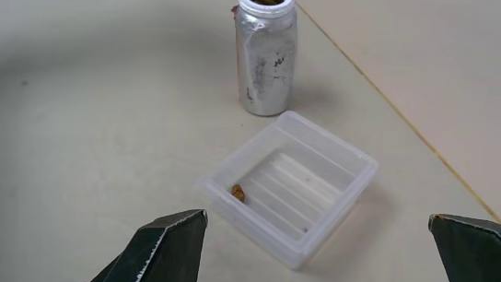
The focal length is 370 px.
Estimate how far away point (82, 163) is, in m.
0.301
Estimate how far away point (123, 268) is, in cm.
6.5
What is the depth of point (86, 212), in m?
0.272
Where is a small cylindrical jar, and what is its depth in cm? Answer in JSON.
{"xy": [264, 14], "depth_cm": 27.4}
